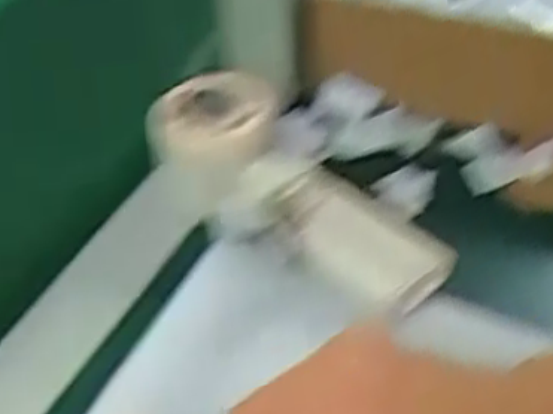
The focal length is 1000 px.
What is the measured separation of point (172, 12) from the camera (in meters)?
0.878

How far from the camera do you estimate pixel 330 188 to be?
50.0cm

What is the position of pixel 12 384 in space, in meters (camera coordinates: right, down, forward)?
(-0.119, 0.081, 0.455)

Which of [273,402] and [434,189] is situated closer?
[273,402]

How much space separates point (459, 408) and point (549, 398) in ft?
0.125

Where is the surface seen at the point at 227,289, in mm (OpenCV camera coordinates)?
(-23, 38, 459)

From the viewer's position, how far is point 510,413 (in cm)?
34.4

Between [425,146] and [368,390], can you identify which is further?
[425,146]

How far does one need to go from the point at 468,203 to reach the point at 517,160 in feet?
0.129

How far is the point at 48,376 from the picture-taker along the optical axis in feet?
1.532

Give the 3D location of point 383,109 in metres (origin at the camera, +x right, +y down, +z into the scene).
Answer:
(0.063, -0.057, 0.580)

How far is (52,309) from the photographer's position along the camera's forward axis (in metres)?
0.479

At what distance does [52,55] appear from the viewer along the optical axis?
82.4 centimetres

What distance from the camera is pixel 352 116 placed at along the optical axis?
57.6cm

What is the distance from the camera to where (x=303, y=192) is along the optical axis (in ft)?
1.617

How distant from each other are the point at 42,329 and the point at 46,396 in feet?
0.102

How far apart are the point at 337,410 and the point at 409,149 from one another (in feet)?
0.845

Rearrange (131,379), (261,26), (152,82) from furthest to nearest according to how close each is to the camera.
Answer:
(152,82), (261,26), (131,379)

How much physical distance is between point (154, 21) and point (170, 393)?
49.7 cm

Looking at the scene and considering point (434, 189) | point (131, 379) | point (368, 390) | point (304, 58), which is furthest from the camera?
point (304, 58)

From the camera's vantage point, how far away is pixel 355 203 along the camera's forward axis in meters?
0.498

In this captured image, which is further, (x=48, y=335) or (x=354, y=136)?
(x=354, y=136)

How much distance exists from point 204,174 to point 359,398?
209mm
